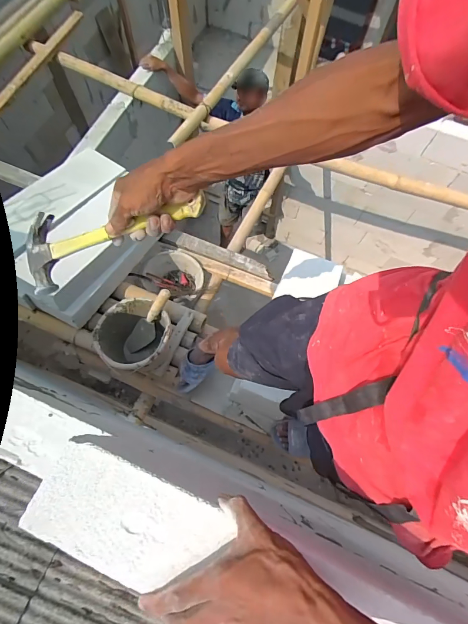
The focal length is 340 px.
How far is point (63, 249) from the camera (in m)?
0.46
